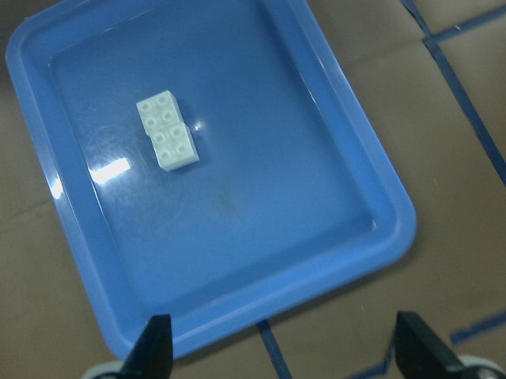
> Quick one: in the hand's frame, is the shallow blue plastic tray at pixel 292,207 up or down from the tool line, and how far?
0.024 m up.
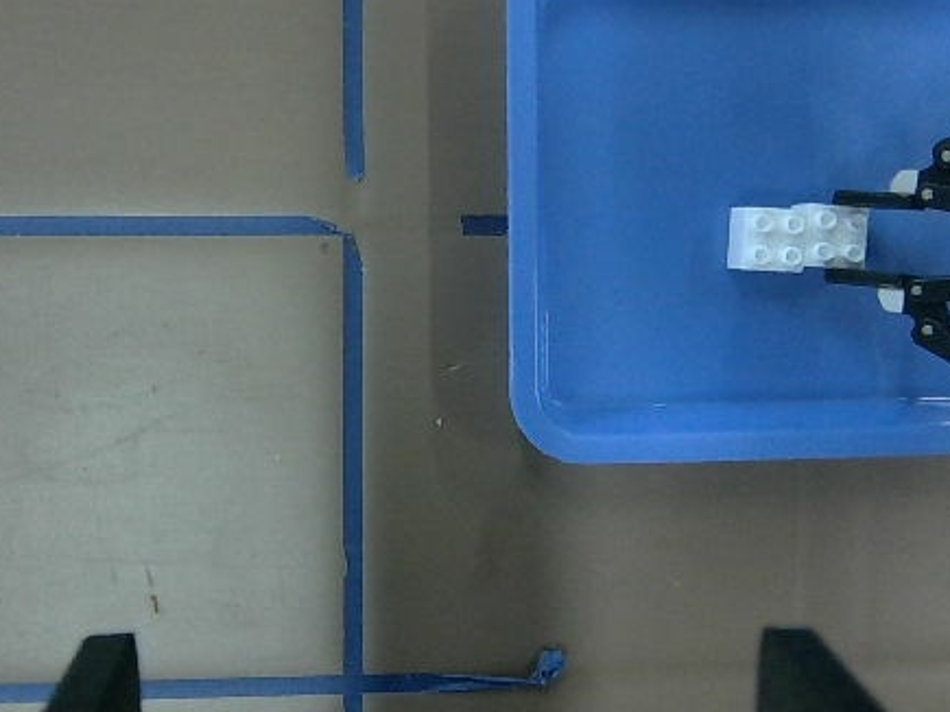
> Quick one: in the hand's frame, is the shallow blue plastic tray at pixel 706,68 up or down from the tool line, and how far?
0.125 m up.
